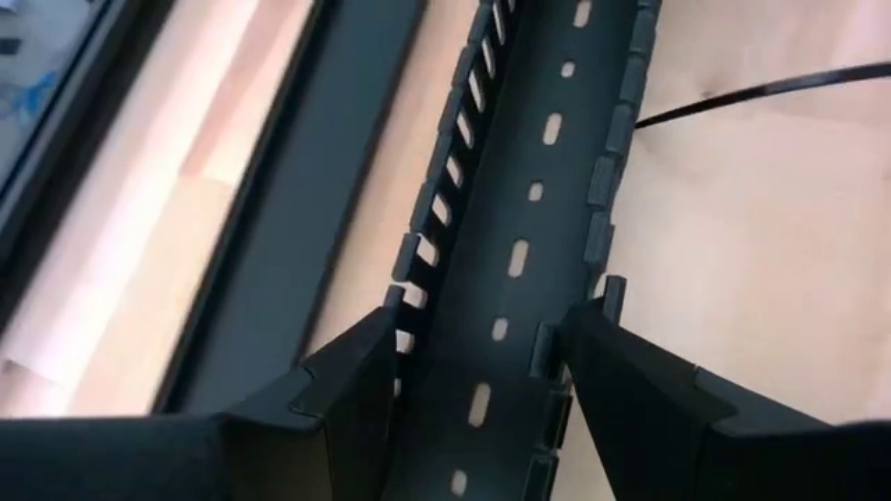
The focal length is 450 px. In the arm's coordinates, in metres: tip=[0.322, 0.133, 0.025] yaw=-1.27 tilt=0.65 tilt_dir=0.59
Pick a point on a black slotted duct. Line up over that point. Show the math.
Black slotted duct: pixel (529, 251)
Spot straight below the gripper: (495, 336)
Error right in the picture ≈ 0.010 m
Error up in the picture ≈ 0.023 m
Picture right, in the arm's axes = (cos(yaw), sin(yaw)) = (cos(-1.27), sin(-1.27)) = (0.296, -0.955)
Picture up, in the arm's axes = (-sin(yaw), cos(yaw)) = (0.955, 0.296)
Move = error right × picture right + error up × picture up = 0.010 × (0.296, -0.955) + 0.023 × (0.955, 0.296) = (0.025, -0.003) m
New position = tip + move = (0.322, 0.133) + (0.025, -0.003) = (0.347, 0.130) m
Length of the move = √(0.025² + (-0.003)²) = 0.025 m
Lined up before the move (within 0.02 m)? 0.025 ≥ 0.02, so no
